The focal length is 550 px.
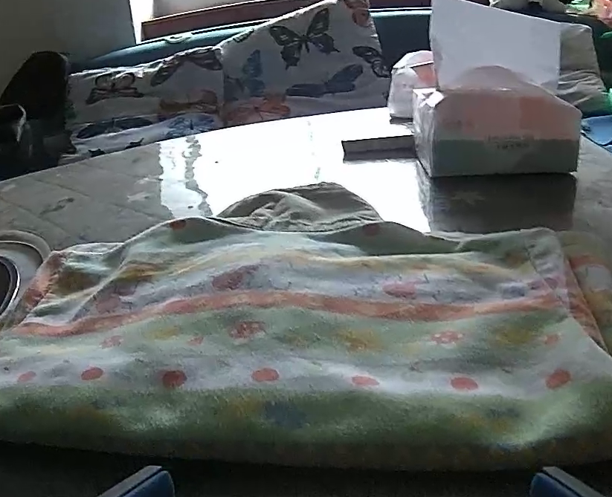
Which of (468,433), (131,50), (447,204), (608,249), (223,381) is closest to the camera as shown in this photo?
(468,433)

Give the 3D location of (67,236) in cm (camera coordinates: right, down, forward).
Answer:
(-19.1, -1.5, 41.6)

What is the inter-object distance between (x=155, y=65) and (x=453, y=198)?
5.725ft

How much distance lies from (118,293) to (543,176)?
0.32 meters

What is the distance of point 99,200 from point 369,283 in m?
0.32

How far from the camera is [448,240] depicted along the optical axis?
292 mm

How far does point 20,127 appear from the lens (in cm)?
151.3

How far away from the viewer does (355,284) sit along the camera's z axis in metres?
0.25

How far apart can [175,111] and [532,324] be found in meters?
1.84

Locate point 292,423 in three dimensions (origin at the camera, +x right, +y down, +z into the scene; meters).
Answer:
(-0.005, 0.058, 0.177)

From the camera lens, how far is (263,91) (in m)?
1.89

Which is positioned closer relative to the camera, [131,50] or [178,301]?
[178,301]

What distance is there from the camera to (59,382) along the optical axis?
203 mm

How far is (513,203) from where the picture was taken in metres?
0.36

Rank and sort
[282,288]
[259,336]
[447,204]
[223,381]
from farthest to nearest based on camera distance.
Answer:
[447,204] > [282,288] > [259,336] > [223,381]

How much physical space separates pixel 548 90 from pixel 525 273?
0.803ft

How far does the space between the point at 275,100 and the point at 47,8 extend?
1.05 m

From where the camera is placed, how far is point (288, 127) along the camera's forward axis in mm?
600

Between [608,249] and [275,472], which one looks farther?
[608,249]

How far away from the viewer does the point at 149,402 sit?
0.631 ft

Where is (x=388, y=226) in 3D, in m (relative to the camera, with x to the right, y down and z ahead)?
(0.044, -0.012, 0.297)

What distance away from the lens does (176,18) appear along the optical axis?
221.6 centimetres

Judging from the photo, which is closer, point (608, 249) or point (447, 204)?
point (608, 249)
